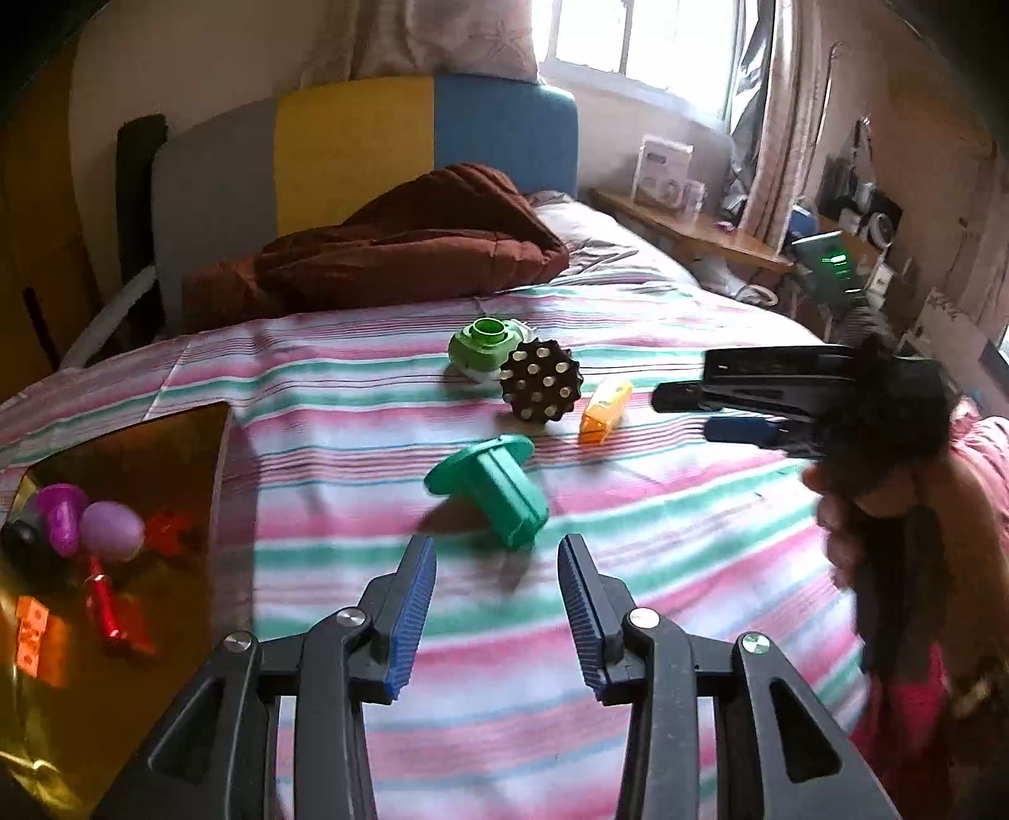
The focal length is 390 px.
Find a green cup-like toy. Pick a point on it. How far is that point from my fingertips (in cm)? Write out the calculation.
Where the fingertips would meet: pixel (495, 541), depth ≈ 13.1 cm
Green cup-like toy: pixel (485, 471), depth ≈ 21.1 cm
Ahead = object depth − fingertip depth = 21.1 − 13.1 = 8.0 cm
Right of the fingertips ≈ -0.6 cm
Down from the fingertips ≈ -1.8 cm
Straight-line distance = √(ahead² + right² + down²) = √(8.0² + (-0.6)² + (-1.8)²) = 8.2 cm
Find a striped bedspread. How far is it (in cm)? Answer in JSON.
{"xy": [348, 405], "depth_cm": 28.7}
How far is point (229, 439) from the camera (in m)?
0.184
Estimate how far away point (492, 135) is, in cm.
71.2
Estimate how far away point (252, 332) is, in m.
0.359
